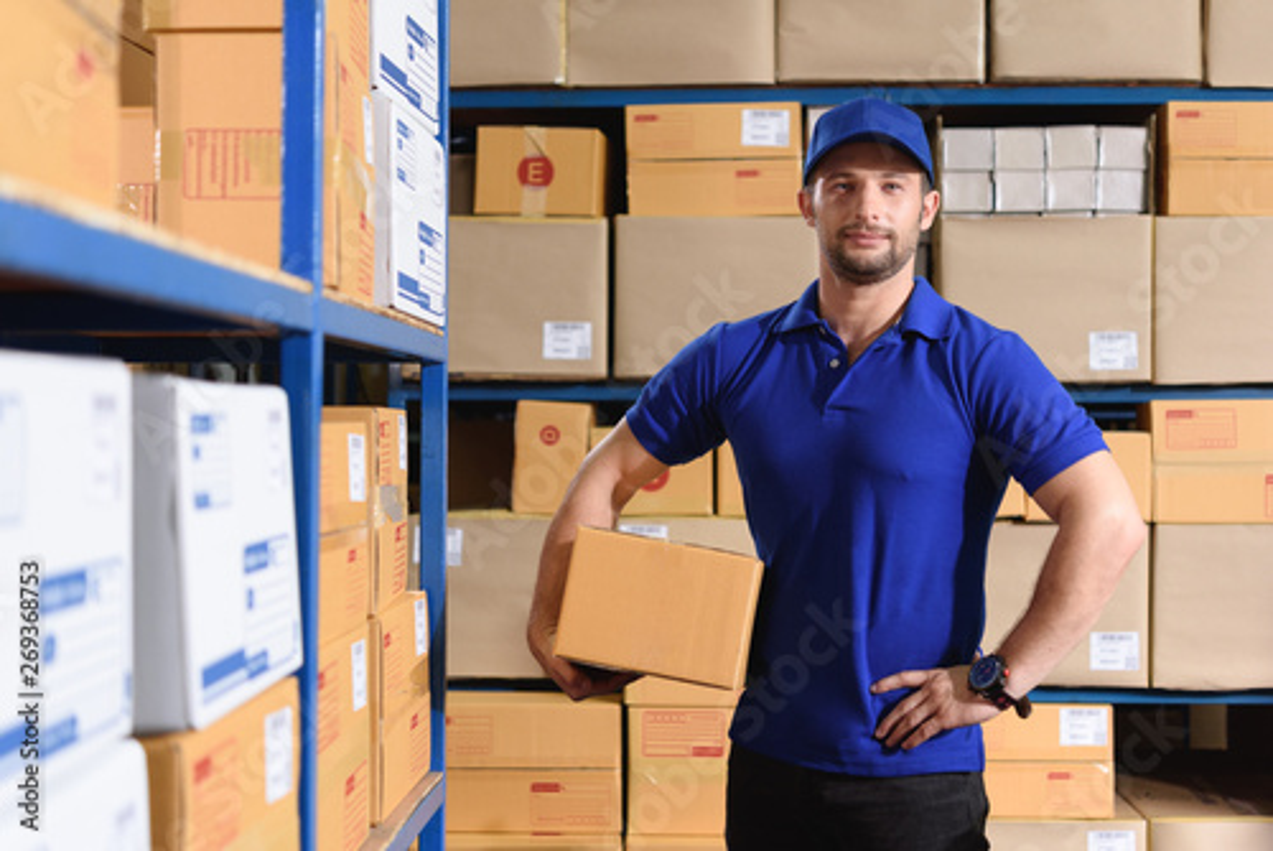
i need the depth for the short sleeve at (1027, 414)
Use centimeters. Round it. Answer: It's roughly 210 centimeters from the lens.
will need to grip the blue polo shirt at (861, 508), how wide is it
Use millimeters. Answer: I'd say 645 millimeters.
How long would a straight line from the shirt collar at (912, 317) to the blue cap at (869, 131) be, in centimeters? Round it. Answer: About 28 centimeters apart.
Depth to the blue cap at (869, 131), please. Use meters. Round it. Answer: 2.24 meters or so.
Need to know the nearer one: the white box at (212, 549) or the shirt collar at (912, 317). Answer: I'd say the white box.
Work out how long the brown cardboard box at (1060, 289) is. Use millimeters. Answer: Maybe 422 millimeters.
